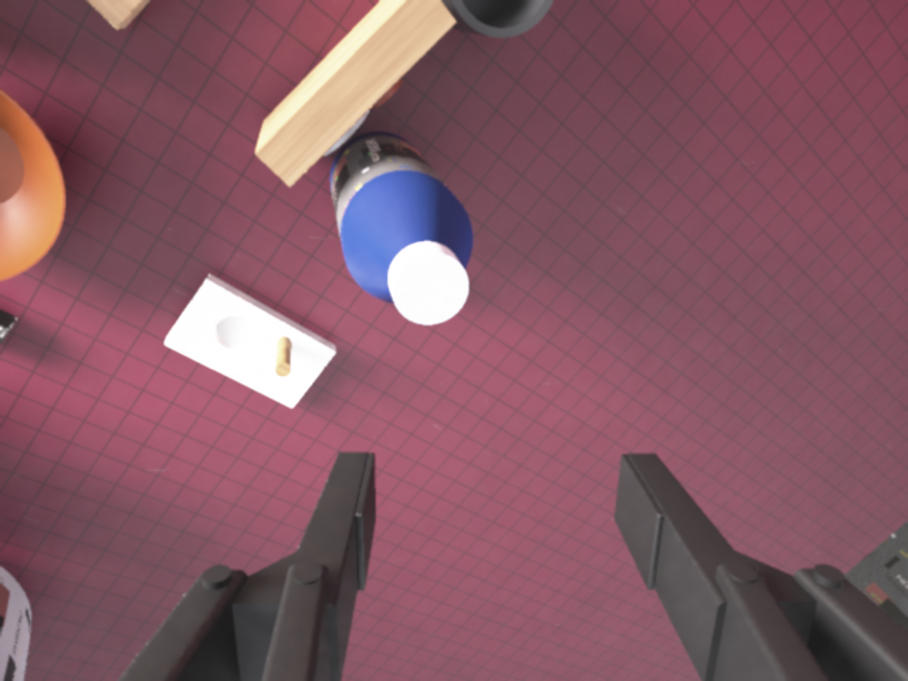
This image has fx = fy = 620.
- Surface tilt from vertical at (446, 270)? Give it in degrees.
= 90
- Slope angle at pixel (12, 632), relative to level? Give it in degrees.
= 79
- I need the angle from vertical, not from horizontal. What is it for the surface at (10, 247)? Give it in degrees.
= 37
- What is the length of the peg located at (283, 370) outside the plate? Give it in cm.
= 4
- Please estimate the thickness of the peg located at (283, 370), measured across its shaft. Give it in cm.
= 1
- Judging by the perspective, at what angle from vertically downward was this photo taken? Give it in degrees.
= 31
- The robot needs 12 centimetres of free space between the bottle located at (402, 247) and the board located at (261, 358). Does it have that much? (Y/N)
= N
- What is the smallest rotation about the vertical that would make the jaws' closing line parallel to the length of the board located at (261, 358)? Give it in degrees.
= 38
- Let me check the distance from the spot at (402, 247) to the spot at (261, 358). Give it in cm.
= 20
